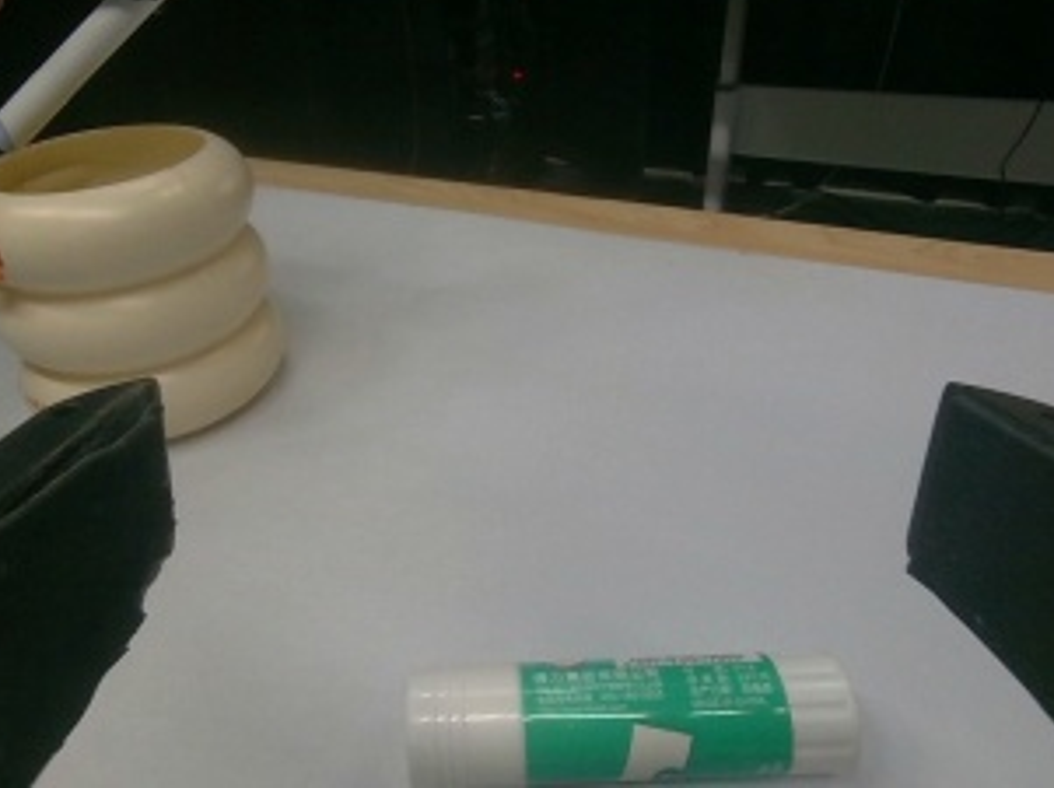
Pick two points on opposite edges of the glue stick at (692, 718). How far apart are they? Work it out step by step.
Physical span ≈ 9.5 cm
Edge pixels: (410, 729), (855, 712)
Span in the image = √((855 - 410)² + (729 - 712)²) = 445 px
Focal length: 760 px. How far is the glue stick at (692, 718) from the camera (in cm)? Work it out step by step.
Depth = focal length · physical span / span in the image = 760 · 9.5 / 445 = 16.2 cm
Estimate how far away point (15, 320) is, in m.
0.256
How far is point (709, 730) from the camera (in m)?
0.161
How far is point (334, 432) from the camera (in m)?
0.290
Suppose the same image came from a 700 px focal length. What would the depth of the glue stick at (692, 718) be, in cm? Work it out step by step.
Depth = focal length · physical span / span in the image = 700 · 9.5 / 445 = 14.9 cm
